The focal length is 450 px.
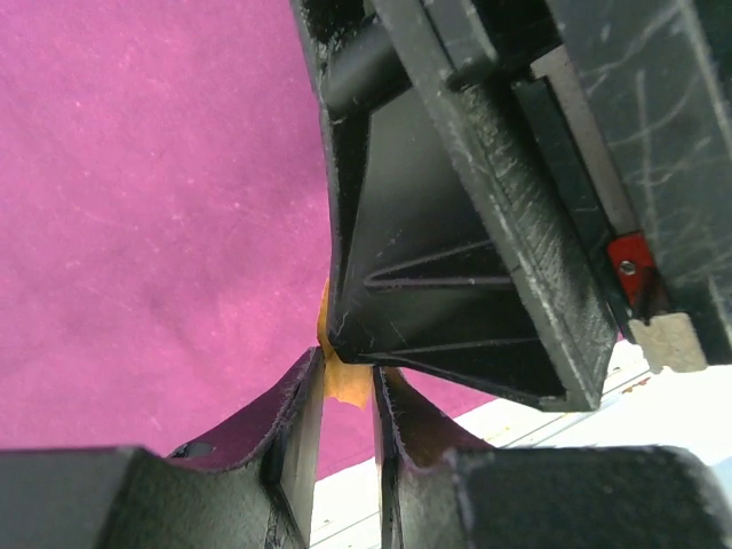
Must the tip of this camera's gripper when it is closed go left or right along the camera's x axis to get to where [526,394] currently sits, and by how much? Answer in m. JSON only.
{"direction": "right", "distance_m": 0.035}

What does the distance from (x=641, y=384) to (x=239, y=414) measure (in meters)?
0.313

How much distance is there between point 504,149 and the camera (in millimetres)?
61

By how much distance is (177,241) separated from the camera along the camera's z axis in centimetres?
23.3

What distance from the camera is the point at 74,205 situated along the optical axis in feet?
0.722

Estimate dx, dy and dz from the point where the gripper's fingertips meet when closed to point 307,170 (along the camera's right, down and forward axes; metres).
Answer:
(-0.026, -0.079, 0.079)

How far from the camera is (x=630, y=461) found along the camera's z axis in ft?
0.109

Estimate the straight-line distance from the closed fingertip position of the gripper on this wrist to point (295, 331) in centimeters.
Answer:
11.8

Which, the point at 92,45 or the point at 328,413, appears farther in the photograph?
the point at 328,413

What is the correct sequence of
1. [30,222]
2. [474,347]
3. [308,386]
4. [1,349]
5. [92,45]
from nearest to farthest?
[474,347] → [308,386] → [92,45] → [30,222] → [1,349]

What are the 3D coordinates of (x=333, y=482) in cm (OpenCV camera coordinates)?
(-2.8, 14.1, 30.7)

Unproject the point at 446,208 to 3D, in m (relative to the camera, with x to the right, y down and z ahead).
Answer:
(0.014, -0.013, 0.084)

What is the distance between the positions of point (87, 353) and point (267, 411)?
21.1 centimetres

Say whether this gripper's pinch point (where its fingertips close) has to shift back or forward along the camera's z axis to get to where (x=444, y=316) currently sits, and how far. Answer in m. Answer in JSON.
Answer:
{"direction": "back", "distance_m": 0.050}

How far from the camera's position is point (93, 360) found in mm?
251

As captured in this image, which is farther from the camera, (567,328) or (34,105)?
(34,105)

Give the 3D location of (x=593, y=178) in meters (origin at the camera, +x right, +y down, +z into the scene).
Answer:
(0.032, -0.015, 0.065)

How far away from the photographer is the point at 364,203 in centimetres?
9.7

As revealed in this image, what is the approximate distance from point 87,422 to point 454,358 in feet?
0.859

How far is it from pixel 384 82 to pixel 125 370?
9.87 inches

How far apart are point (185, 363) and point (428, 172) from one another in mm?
225

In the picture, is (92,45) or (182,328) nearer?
(92,45)

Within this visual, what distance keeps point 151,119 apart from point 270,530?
200 mm

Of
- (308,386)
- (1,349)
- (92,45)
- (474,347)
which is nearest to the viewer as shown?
(474,347)

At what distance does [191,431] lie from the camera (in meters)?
0.276

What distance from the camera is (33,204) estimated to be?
0.217m

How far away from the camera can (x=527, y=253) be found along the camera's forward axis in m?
0.062
